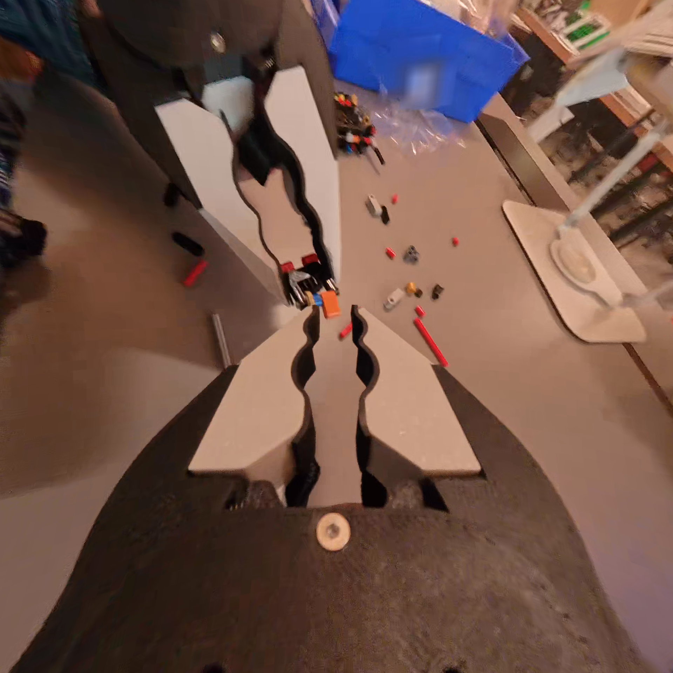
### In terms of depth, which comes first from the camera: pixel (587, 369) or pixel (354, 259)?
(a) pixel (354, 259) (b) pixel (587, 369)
a

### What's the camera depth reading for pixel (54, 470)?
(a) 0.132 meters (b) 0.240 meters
a

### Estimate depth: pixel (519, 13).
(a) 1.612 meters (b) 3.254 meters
a

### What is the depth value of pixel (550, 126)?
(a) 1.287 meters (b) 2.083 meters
b

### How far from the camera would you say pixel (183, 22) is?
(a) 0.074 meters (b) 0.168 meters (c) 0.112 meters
c

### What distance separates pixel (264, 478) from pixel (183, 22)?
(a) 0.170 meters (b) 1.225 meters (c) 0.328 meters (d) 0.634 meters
a

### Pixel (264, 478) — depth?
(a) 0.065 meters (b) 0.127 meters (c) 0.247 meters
a

